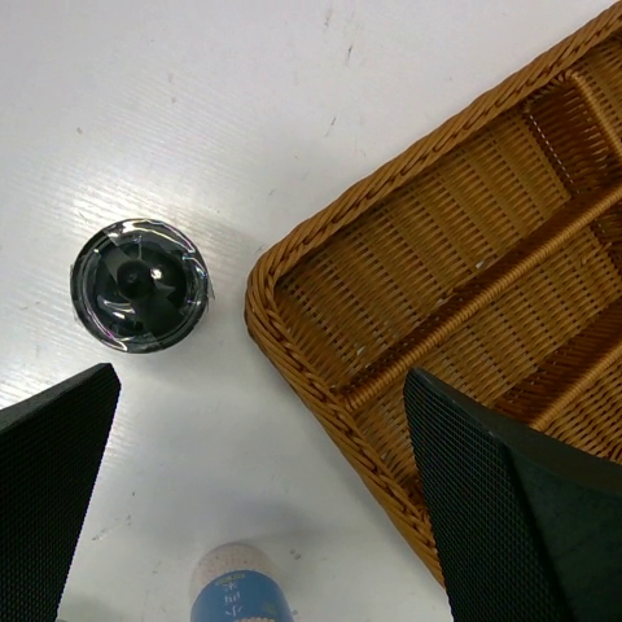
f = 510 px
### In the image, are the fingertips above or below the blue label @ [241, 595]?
In the image, the fingertips are above the blue label @ [241, 595].

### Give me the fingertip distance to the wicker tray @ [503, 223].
11.5 in away.

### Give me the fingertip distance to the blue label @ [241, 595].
Approximately 7.3 in.

